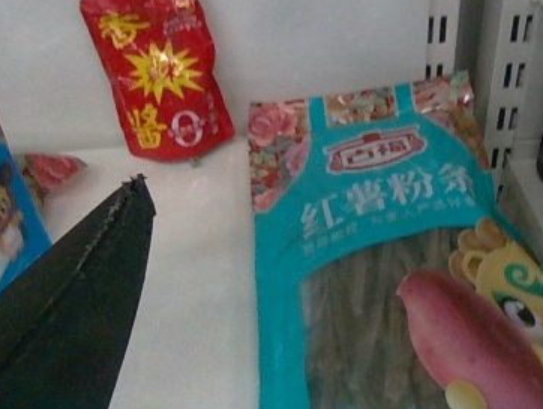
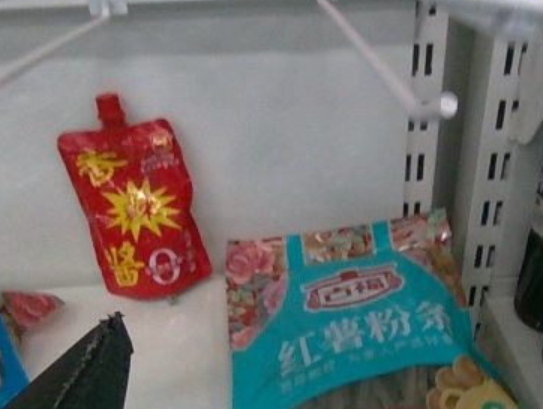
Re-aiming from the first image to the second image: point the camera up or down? up
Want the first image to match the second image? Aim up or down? up
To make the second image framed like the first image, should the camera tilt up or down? down
